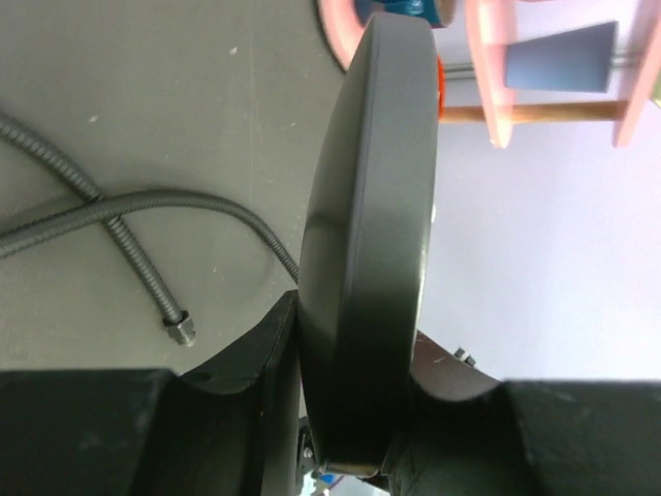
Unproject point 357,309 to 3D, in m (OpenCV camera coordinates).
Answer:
(0.004, 0.011, 0.076)

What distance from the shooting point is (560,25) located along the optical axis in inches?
28.08

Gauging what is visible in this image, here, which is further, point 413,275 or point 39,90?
point 39,90

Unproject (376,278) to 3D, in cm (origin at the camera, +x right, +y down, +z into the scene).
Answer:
(0.8, 0.6, 7.6)

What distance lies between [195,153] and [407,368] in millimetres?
328

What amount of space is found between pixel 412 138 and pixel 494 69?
51.4 centimetres

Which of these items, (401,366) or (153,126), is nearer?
(401,366)

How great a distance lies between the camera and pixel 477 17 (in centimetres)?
40.8

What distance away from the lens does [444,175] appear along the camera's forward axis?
36.07 inches

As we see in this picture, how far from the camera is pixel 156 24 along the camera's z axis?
0.308 meters

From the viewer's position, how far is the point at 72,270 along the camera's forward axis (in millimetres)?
276

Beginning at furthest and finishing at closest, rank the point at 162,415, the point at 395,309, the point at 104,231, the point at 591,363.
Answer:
the point at 591,363
the point at 104,231
the point at 395,309
the point at 162,415

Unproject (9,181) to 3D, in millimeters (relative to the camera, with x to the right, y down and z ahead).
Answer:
(-194, -40, 238)

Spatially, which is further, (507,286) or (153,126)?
(507,286)

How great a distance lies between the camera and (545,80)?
558 millimetres

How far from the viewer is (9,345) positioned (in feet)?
0.815

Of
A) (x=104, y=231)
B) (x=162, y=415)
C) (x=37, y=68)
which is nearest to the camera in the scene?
(x=162, y=415)

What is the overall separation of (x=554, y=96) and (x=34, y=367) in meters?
0.953

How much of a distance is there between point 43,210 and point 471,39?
42.9 cm

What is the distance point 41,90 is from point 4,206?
75 millimetres

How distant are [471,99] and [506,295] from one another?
0.446 meters

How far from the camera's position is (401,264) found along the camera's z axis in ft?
0.250

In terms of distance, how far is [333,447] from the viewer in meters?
0.088
